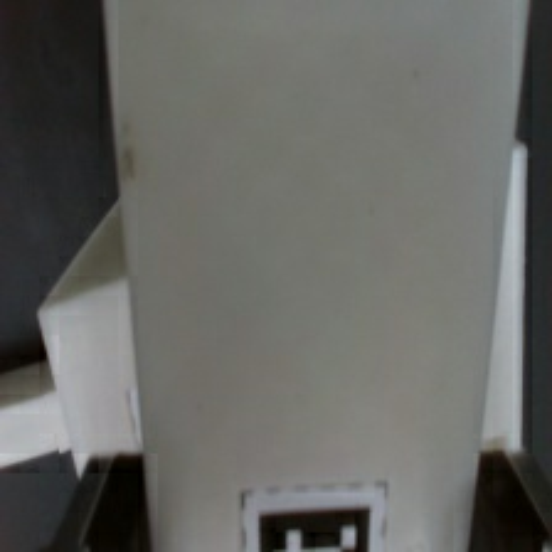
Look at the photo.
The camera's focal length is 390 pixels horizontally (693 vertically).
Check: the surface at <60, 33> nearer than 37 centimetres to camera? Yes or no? yes
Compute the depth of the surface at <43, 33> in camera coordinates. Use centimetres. 20.8 centimetres
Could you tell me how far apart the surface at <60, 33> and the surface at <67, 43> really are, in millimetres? 4 millimetres
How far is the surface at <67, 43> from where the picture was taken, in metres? 0.209 metres
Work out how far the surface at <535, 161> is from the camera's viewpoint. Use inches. 9.1 inches
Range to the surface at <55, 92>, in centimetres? 21.3 centimetres
